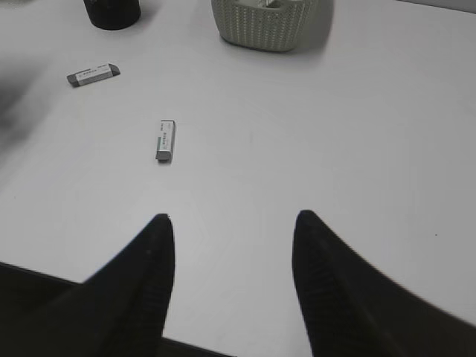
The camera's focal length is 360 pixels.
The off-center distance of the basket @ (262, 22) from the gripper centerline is 4 cm right.
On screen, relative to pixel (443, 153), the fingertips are lower.
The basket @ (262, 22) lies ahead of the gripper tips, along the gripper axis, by 41 cm.
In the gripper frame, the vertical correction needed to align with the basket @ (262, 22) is 4 cm up.
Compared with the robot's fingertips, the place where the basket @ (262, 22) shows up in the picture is higher.
